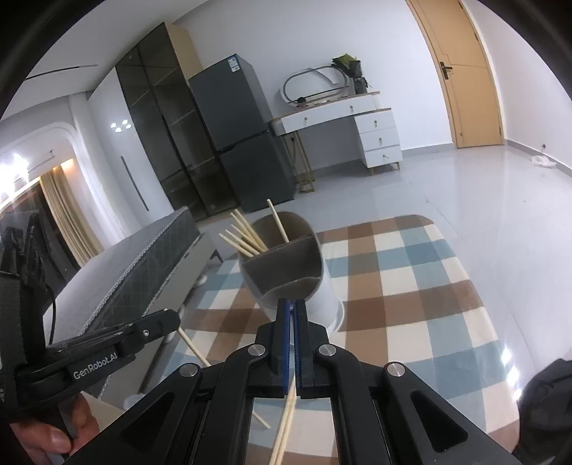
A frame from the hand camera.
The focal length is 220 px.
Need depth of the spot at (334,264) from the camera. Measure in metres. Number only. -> 0.46
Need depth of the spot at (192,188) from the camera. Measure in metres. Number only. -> 2.04
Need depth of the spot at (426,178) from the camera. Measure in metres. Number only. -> 1.45
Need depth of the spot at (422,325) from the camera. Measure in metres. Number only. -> 0.27
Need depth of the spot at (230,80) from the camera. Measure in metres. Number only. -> 1.34
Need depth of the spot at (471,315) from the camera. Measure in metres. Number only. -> 0.24
